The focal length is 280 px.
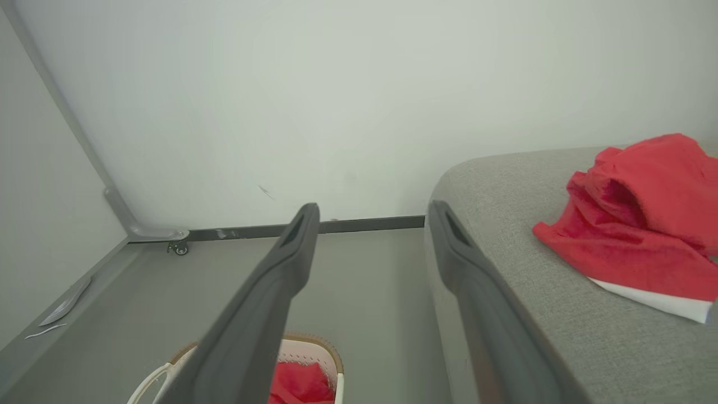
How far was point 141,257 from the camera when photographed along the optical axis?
2.956ft

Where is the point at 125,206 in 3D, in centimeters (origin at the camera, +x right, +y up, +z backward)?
(-72.4, -1.6, -84.6)

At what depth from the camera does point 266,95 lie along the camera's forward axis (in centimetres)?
67.1

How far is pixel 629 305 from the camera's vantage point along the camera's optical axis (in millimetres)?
213

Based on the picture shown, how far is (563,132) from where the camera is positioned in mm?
673

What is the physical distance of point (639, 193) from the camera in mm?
201

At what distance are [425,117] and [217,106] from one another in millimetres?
517

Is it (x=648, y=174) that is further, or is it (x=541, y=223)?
(x=541, y=223)

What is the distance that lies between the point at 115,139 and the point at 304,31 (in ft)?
2.008

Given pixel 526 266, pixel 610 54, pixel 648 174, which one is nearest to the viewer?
pixel 648 174

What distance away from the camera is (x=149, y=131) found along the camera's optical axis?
736 mm

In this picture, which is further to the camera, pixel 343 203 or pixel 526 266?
pixel 343 203

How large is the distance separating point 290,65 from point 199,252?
0.646 metres

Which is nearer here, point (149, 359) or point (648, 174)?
point (648, 174)

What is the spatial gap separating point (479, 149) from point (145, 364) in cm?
92.3

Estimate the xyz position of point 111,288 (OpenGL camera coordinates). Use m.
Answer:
(-0.727, -0.256, -0.794)

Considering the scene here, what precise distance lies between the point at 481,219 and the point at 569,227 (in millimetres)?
97

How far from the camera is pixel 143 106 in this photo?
2.296 ft

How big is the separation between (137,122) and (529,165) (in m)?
0.914

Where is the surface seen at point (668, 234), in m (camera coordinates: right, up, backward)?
(0.233, -0.025, -0.199)

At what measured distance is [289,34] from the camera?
59.5cm

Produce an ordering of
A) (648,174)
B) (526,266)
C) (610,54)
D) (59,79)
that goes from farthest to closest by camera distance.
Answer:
1. (59,79)
2. (610,54)
3. (526,266)
4. (648,174)

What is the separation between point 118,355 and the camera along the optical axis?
610mm
